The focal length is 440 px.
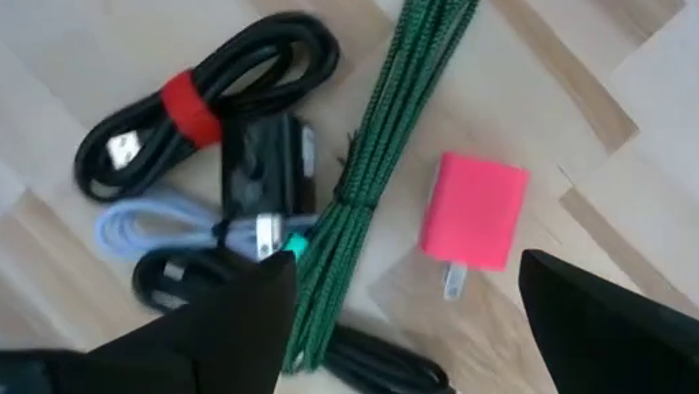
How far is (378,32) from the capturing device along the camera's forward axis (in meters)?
0.184

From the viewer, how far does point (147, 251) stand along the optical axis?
7.55 inches

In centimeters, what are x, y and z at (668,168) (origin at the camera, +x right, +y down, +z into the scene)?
(13.2, -1.2, 17.4)

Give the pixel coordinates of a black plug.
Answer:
(260, 168)

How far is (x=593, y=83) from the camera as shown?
0.174 meters

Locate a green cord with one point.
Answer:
[376, 149]

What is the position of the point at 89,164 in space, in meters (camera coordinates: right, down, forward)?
(-0.112, -0.014, 0.194)

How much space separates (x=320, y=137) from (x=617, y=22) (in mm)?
130

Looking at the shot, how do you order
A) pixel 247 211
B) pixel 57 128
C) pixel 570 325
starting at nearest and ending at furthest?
pixel 570 325, pixel 247 211, pixel 57 128

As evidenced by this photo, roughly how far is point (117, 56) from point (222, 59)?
0.066 m

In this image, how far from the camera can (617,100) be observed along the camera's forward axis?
0.173 meters

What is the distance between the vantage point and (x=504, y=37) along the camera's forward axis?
0.177 meters

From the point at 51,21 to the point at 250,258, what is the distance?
142mm

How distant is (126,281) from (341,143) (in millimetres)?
126

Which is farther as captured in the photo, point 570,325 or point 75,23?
point 75,23

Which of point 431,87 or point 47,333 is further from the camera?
point 47,333

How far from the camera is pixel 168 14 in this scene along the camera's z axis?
0.197 metres

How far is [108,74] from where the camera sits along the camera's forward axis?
0.206 metres

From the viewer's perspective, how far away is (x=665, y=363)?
2.32 inches

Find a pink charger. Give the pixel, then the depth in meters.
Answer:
(476, 211), 0.157 meters
